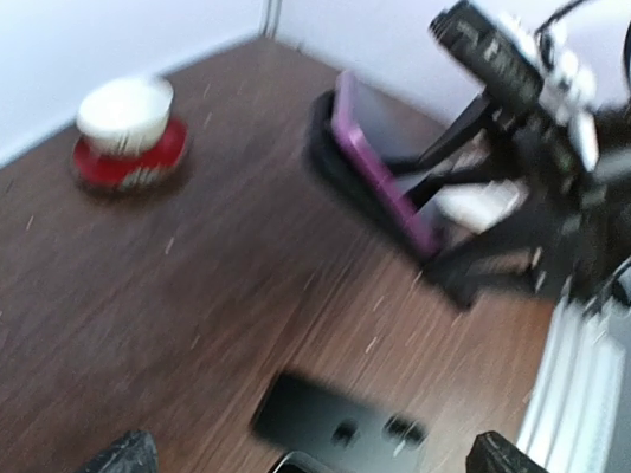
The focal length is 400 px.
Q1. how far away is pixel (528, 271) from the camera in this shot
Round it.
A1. 20 centimeters

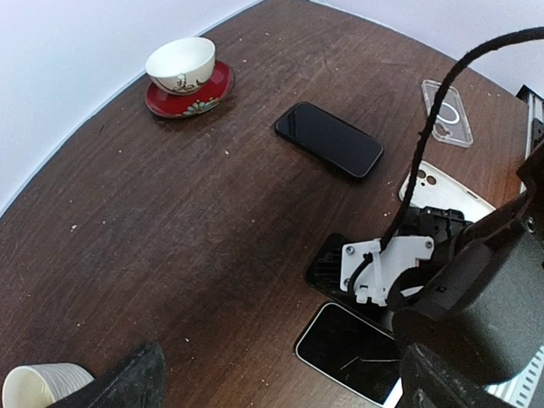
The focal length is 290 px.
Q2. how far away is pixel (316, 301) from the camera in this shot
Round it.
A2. 31 centimeters

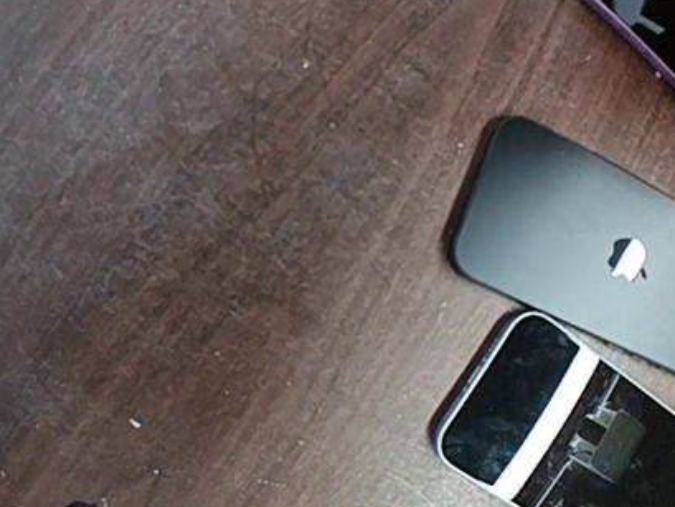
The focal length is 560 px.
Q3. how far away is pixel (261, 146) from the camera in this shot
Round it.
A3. 22 centimeters

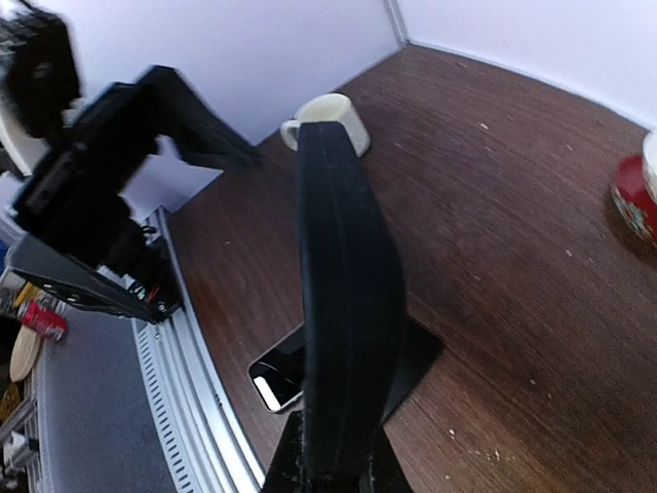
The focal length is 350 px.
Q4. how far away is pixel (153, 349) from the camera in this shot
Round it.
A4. 48 centimeters

